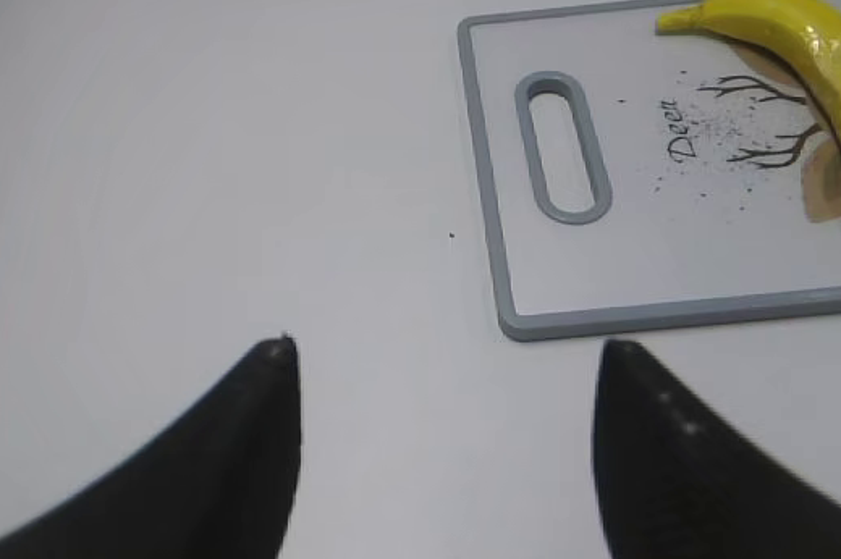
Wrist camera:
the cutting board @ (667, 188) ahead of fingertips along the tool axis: 28.4 centimetres
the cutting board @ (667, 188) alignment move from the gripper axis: 11.7 centimetres to the right; 7.0 centimetres down
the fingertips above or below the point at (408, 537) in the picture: Above
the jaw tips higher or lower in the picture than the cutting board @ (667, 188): Lower
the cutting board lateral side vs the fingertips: Right
